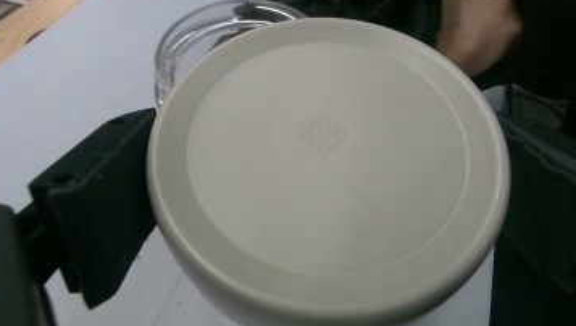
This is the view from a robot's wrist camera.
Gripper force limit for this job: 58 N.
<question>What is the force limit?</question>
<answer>The gripper force limit is 58 N.</answer>
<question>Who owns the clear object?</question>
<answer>The photo can't show who owns it.</answer>
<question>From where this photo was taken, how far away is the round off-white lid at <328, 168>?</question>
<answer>About 75 millimeters.</answer>
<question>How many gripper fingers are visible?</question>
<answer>Two.</answer>
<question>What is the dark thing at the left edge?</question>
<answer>A gripper finger.</answer>
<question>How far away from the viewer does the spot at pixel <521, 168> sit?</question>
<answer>About 76 millimeters.</answer>
